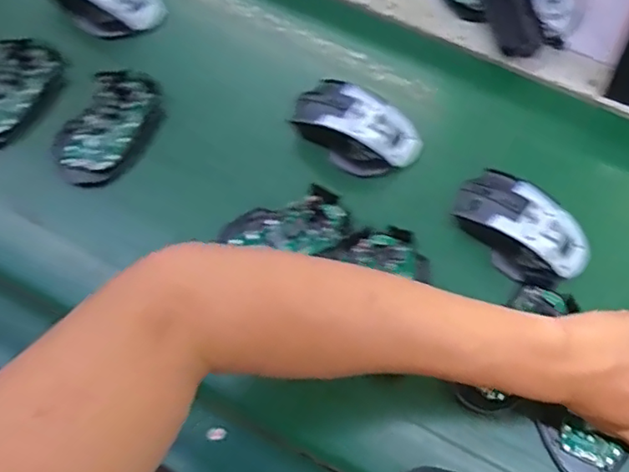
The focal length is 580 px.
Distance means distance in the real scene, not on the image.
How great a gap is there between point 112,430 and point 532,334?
0.224 m

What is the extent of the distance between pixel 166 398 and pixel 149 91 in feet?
1.186

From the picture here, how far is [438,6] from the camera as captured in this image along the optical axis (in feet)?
1.990

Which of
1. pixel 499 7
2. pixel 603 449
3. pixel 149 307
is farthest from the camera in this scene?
pixel 499 7

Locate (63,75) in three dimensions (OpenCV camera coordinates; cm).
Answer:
(-21.9, -14.5, 60.4)

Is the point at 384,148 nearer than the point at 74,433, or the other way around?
the point at 74,433

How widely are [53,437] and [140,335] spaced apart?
0.178ft

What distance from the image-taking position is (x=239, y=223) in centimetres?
50.5

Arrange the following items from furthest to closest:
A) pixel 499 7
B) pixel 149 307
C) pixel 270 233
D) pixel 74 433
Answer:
pixel 499 7 > pixel 270 233 > pixel 149 307 > pixel 74 433

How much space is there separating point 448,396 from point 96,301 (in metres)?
0.247

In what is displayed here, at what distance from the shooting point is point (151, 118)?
0.582 meters

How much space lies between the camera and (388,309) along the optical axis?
1.054ft

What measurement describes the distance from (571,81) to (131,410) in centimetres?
48.0

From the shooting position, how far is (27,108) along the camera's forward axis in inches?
23.29

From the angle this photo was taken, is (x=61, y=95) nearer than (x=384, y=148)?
No

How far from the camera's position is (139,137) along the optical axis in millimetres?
574

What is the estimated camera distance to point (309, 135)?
1.792ft

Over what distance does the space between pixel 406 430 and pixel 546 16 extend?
0.439m

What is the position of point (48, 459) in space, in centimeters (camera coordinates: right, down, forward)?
(-10.5, 9.3, 26.7)

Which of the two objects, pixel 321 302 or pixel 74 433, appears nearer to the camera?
pixel 74 433

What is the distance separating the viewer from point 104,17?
2.074ft

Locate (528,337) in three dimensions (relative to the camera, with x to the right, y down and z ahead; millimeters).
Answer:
(129, 62, 326)

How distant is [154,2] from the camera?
2.063 ft
